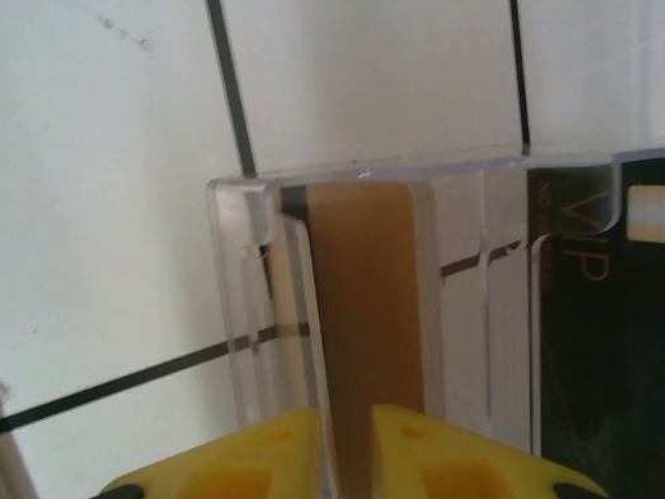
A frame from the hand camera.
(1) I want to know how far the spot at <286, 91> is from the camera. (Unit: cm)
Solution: 13.6
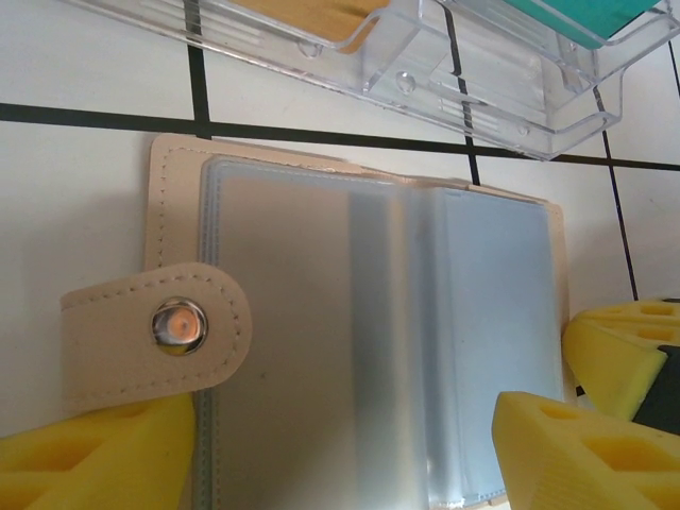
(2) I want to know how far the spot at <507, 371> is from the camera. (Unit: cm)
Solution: 14.6
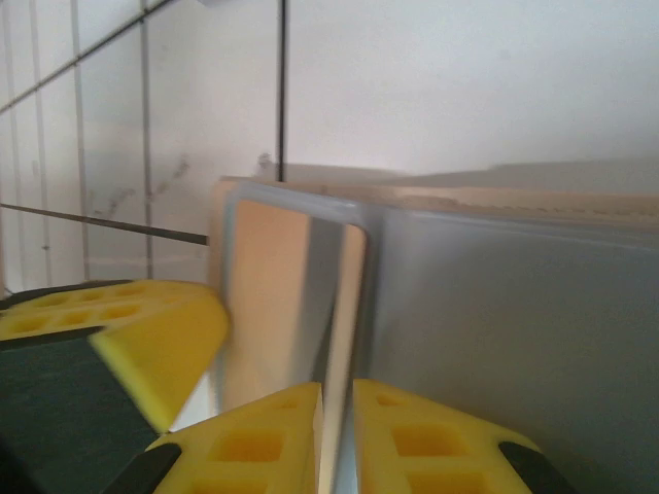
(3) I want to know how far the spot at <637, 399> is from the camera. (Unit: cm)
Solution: 6.1
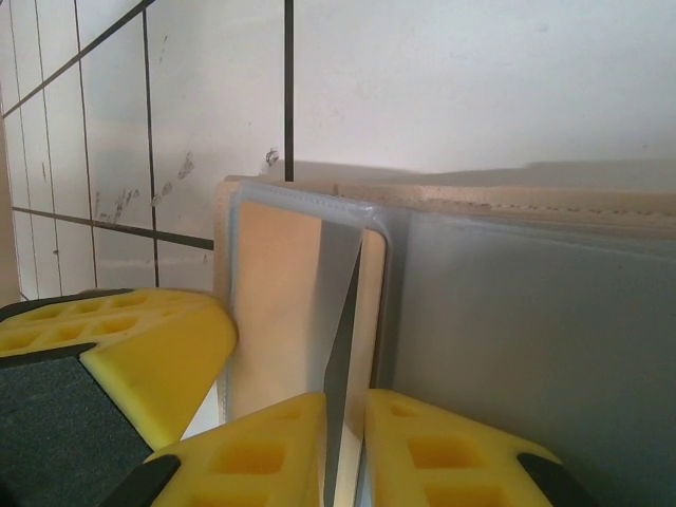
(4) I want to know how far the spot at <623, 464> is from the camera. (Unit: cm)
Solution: 6.3
